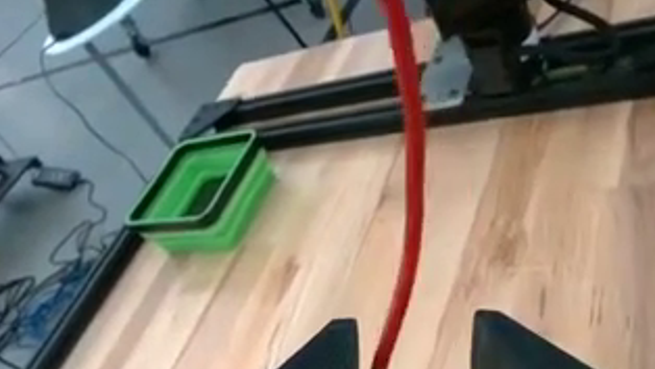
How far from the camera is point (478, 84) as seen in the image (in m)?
0.572

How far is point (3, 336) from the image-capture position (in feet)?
7.439

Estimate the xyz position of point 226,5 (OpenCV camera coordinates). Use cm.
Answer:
(-51.5, -91.9, 358.1)

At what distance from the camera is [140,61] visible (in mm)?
3628

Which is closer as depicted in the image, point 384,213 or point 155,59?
point 384,213

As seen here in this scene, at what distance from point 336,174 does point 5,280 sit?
2311mm

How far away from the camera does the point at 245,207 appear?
0.627m

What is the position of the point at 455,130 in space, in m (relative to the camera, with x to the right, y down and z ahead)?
(0.112, -0.046, 0.586)

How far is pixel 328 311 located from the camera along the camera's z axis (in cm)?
50.4

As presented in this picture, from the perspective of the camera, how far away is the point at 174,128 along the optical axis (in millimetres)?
2816

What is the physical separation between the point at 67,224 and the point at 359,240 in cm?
235.8

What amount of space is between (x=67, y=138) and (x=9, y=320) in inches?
47.66

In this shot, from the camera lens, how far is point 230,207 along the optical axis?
61.1 centimetres

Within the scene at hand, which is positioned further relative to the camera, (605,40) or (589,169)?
(605,40)

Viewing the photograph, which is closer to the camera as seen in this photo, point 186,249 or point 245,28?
point 186,249

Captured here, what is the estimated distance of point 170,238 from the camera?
0.637m

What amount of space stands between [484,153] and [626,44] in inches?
5.41
